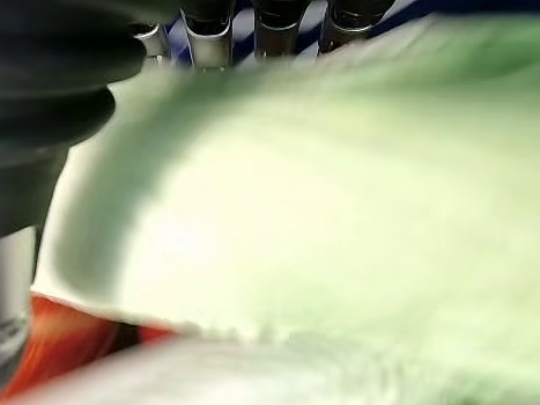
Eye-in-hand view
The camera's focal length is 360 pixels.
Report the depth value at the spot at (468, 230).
It's 9.3 centimetres away.
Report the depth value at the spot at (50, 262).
Roughly 9.8 centimetres from the viewpoint.
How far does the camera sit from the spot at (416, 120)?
9.0 centimetres from the camera.
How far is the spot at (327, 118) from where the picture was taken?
It's roughly 9.0 centimetres from the lens.
